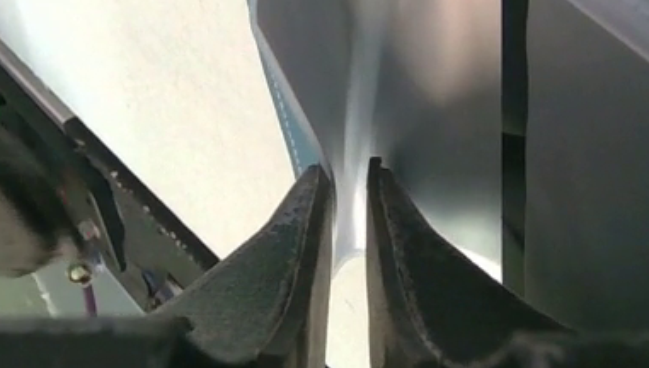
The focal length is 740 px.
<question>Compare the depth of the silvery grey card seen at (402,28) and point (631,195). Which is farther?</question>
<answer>The silvery grey card seen at (402,28).</answer>
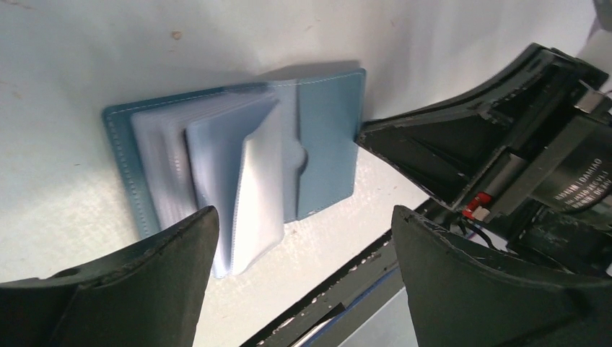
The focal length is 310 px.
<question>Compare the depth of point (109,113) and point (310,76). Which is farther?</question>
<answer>Point (310,76).</answer>
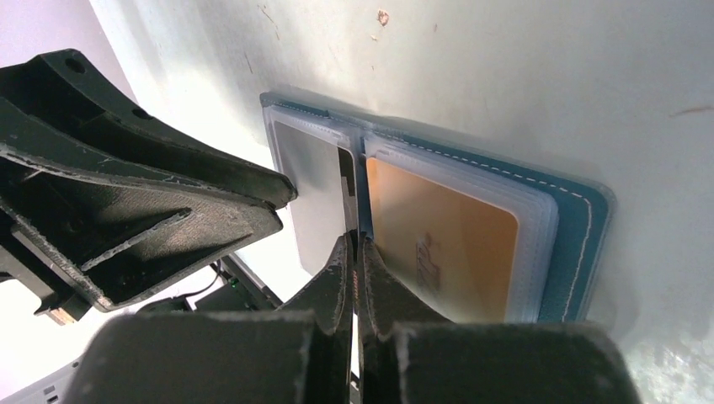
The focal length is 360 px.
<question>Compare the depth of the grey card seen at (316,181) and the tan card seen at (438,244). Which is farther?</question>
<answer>The grey card.</answer>
